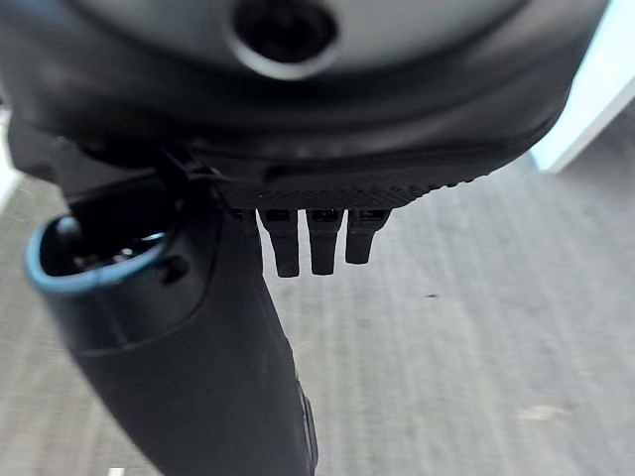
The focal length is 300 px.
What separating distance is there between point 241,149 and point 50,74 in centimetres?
2.8

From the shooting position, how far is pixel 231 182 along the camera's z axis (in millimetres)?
64

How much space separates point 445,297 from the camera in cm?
75.3

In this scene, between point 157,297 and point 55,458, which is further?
point 55,458

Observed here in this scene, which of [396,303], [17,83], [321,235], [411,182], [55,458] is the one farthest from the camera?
[396,303]

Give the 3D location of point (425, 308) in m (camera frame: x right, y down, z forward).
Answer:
(0.266, 0.147, 0.729)

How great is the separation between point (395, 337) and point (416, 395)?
0.121m

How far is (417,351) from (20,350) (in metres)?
0.800

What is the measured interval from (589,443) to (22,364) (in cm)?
116.8

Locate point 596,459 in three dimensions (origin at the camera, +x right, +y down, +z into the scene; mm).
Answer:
(603, 452, 626)

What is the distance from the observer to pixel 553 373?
70.3 cm

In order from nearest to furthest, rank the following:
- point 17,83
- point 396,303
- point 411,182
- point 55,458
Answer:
point 17,83
point 411,182
point 55,458
point 396,303

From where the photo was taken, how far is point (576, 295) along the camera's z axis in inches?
32.12

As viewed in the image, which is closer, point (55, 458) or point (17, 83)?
point (17, 83)

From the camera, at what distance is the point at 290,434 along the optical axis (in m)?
0.091

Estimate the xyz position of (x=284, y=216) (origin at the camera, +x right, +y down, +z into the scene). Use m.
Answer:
(-0.013, -0.014, 0.127)

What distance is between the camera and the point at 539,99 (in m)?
0.049

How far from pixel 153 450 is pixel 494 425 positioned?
0.768m

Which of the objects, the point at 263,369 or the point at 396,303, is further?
the point at 396,303

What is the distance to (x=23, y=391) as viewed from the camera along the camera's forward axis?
53.9 centimetres

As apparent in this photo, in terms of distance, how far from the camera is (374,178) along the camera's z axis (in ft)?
0.205

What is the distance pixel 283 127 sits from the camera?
50 mm

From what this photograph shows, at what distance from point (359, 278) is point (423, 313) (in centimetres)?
17.3
